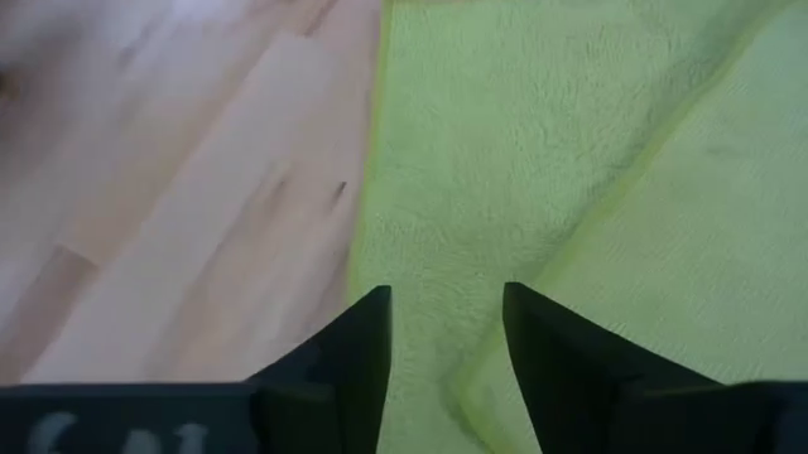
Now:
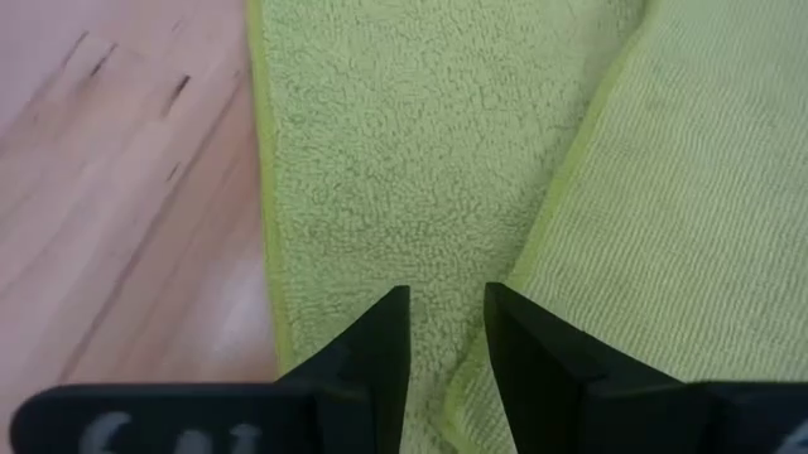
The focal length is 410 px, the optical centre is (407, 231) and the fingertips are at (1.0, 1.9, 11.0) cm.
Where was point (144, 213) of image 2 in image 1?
[317, 286]
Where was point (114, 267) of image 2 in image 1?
[297, 328]
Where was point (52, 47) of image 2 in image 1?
[255, 171]
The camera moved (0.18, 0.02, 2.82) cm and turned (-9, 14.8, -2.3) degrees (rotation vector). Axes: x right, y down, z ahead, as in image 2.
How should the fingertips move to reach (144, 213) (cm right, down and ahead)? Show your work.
Match in image 1: (317, 286)
Lens distortion: small
With the camera's turn undone = (317, 286) rotated by (9, -14.8, 2.3) degrees = (197, 217)
Parallax in x = 197 - 144 = 53 px
Pixels from centre = 197 - 407 = -210 px
Depth = (focal length * move right - pixels from centre * move ahead) / parallax = (410 * 0.18 - (-210) * 2.82) / 53 = (73.8 - (-592.2)) / 53 = 666 / 53 = 12.6 cm
Right of the camera = (x - centre x) * depth / focal length = (144 - 407) * 12.6 / 410 = -8.1 cm
Down from the camera = (y - centre y) * depth / focal length = (213 - 231) * 12.6 / 410 = -0.6 cm
From the fingertips = (right, down, depth) - fingertips = (-8.1, -0.6, 12.6) - (1.0, 1.9, 11.0) = (-9.1, -2.5, 1.6) cm
Between the fingers? no
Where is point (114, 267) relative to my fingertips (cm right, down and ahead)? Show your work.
Match in image 1: (297, 328)
Lens distortion: small
With the camera's turn undone = (297, 328) rotated by (9, -14.8, 2.3) degrees = (173, 261)
Parallax in x = 173 - 114 = 59 px
Pixels from centre = 173 - 407 = -234 px
Depth = (focal length * move right - pixels from centre * move ahead) / parallax = (410 * 0.18 - (-234) * 2.82) / 59 = (73.8 - (-659.88)) / 59 = 733.68 / 59 = 12.4 cm
Right of the camera = (x - centre x) * depth / focal length = (114 - 407) * 12.4 / 410 = -8.9 cm
Down from the camera = (y - centre y) * depth / focal length = (267 - 231) * 12.4 / 410 = 1.1 cm
From the fingertips = (right, down, depth) - fingertips = (-8.9, 1.1, 12.4) - (1.0, 1.9, 11.0) = (-9.9, -0.8, 1.4) cm
Between the fingers? no
